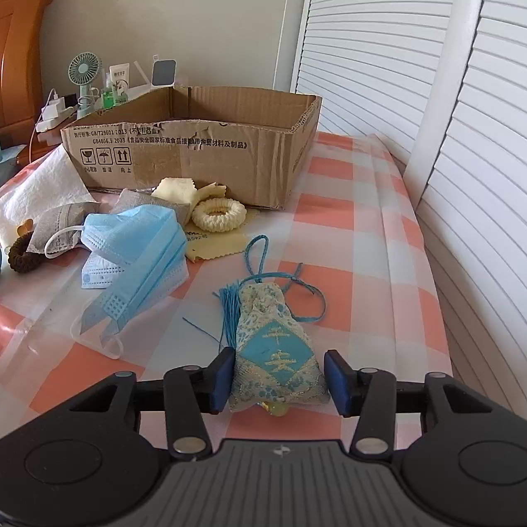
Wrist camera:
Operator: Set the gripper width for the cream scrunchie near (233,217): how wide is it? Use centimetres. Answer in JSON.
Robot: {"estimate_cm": 4.5}
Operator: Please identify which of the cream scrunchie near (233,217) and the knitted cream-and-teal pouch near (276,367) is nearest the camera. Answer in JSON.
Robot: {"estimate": "knitted cream-and-teal pouch"}
